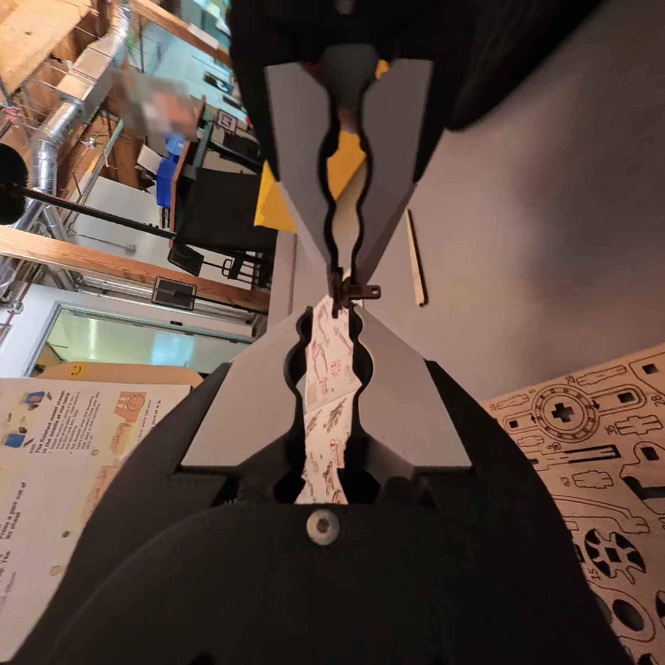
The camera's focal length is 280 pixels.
In terms of distance from the camera, does the surface at (381, 274) exceed the desk at (539, 215)?
yes
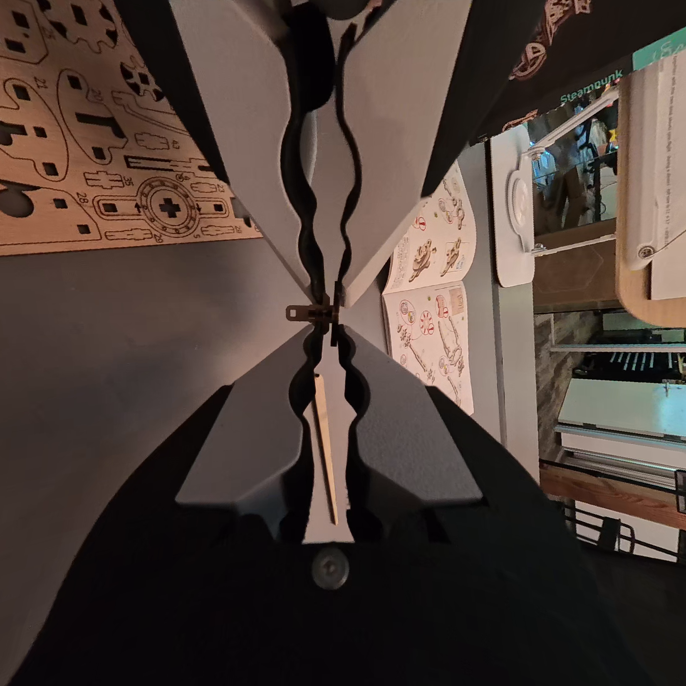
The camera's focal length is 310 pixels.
In terms of distance from the camera, does the thin wooden stick at (325, 446) exceed the surface at (602, 307)?
no
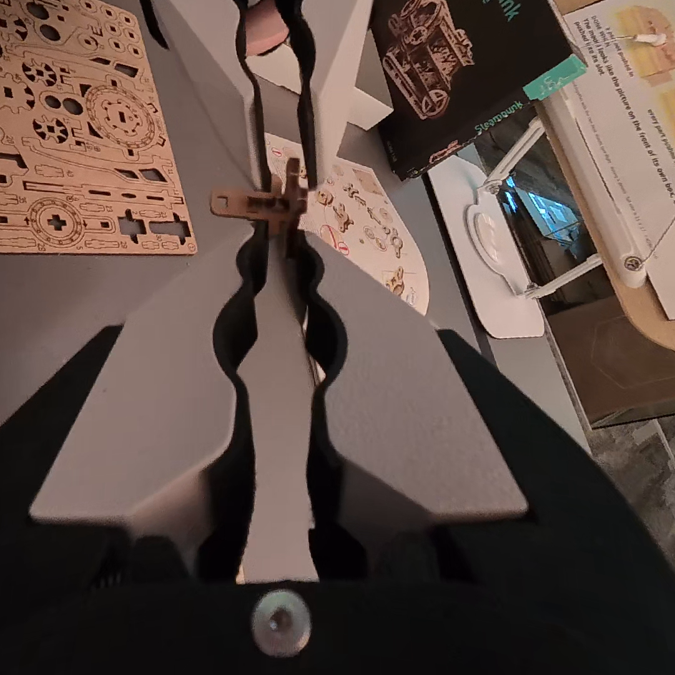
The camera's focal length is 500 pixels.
In terms of distance from the camera, does the surface at (264, 386) exceed the booklet at (364, 231)?
no
